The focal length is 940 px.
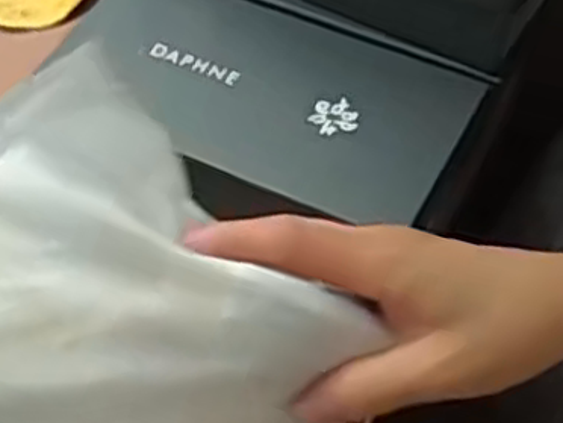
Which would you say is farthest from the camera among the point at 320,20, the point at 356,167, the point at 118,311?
the point at 320,20

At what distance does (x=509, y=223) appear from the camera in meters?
0.91

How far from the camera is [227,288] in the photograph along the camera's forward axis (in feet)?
1.12

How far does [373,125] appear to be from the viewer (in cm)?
66.3

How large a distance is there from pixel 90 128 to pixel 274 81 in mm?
339

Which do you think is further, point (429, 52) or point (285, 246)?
point (429, 52)

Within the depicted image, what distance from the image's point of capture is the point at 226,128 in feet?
2.20

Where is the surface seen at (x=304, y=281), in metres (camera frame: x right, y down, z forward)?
(0.009, 0.026, 0.357)

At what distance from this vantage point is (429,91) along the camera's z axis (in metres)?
0.68

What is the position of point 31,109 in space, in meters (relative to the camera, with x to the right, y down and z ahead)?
(-0.093, -0.038, 0.348)

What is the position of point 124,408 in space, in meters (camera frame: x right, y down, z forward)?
(-0.057, 0.071, 0.334)

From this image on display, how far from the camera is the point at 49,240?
34.3 cm

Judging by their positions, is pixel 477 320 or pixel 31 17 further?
pixel 31 17

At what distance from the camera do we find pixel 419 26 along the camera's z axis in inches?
27.15

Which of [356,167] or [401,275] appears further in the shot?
[356,167]

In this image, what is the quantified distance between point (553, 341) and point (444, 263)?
50 millimetres

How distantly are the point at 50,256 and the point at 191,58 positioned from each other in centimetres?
37.4

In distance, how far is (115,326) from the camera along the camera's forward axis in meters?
0.34

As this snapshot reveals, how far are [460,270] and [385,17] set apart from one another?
0.37m

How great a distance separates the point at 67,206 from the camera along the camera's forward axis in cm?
34.4

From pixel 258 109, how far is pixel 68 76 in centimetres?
33.7

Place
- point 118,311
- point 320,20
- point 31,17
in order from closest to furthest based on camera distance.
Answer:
point 118,311 < point 320,20 < point 31,17

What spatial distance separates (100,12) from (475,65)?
0.896ft
